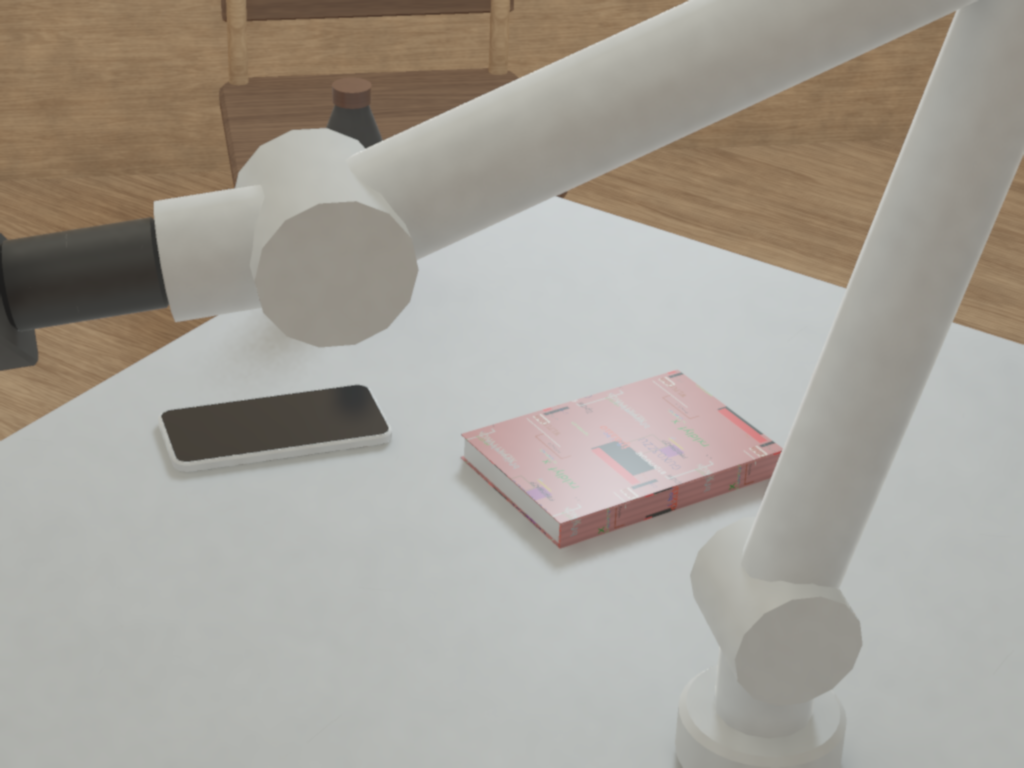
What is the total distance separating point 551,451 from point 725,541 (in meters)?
0.30

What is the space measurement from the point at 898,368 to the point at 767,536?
119 millimetres

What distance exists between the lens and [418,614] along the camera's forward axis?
131.3 centimetres

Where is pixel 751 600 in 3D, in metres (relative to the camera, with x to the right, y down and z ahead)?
(0.125, 0.113, 1.121)

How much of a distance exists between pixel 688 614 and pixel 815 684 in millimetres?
190

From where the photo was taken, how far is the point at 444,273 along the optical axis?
5.583 feet

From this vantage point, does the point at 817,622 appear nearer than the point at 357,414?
Yes

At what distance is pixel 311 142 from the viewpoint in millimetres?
957

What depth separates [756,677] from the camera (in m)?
1.13

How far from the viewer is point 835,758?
117.7 centimetres

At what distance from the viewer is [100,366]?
10.825ft

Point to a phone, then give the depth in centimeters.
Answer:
(273,428), 147.7 centimeters

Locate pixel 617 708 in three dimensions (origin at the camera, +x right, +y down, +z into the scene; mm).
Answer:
(61, 187, 1242)

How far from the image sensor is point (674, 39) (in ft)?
3.10

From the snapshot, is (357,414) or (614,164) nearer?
(614,164)

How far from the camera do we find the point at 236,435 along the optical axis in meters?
1.47

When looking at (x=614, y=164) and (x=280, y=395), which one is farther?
(x=280, y=395)

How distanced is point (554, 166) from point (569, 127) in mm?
18
